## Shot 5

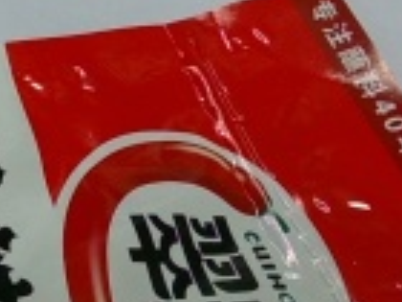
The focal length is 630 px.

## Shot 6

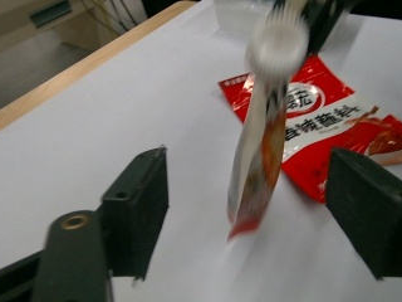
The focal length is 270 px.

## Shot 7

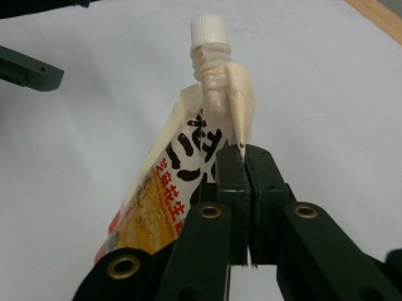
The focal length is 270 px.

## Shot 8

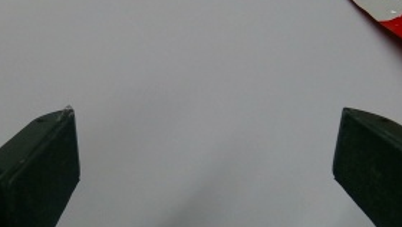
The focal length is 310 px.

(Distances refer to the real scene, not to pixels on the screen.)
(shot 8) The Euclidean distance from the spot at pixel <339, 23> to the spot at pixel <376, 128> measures 19.1cm.
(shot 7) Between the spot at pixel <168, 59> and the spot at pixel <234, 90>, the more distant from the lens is the spot at pixel <168, 59>.
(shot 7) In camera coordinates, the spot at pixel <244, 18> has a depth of 34.5cm.
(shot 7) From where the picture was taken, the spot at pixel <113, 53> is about 30.2cm away.
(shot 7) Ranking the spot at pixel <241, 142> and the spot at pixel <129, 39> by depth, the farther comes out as the spot at pixel <129, 39>.
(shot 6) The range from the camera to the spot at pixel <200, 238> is 24.9cm.
